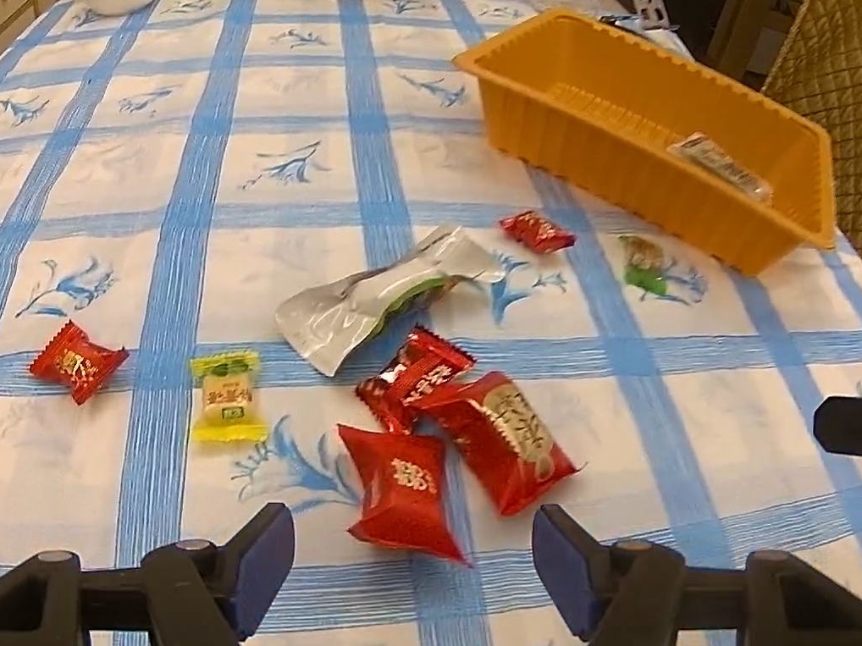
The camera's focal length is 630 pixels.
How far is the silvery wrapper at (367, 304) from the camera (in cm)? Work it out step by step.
True span ~ 10.9 cm
Edges: (293, 347), (475, 242)
Span in pixels = sqrt((475 - 293)**2 + (347 - 242)**2) = 210 px
Depth = focal length * true span / span in pixels = 630 * 10.9 / 210 = 32.7 cm
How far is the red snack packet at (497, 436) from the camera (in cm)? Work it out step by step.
True span ~ 3.6 cm
Edges: (465, 460), (533, 410)
Span in pixels = sqrt((533 - 465)**2 + (460 - 410)**2) = 84 px
Depth = focal length * true span / span in pixels = 630 * 3.6 / 84 = 27.0 cm
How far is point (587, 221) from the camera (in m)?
0.401
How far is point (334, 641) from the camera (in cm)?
22.0
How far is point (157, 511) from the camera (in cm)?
24.3
